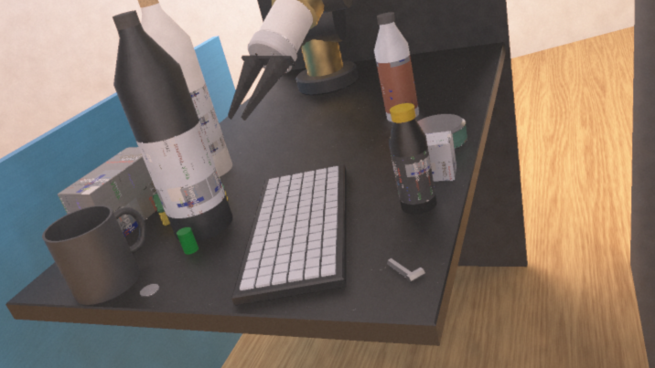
The cap at (187, 240) is at a depth of 77.5 centimetres.
The bottle at (394, 65) is at a depth of 99.5 centimetres.
The spot at (270, 162) is at a depth of 100.8 centimetres.
The spot at (241, 247) is at a depth of 77.0 centimetres.
The hex key at (406, 272) is at a depth of 62.3 centimetres.
The mug at (95, 252) is at a depth of 70.1 centimetres.
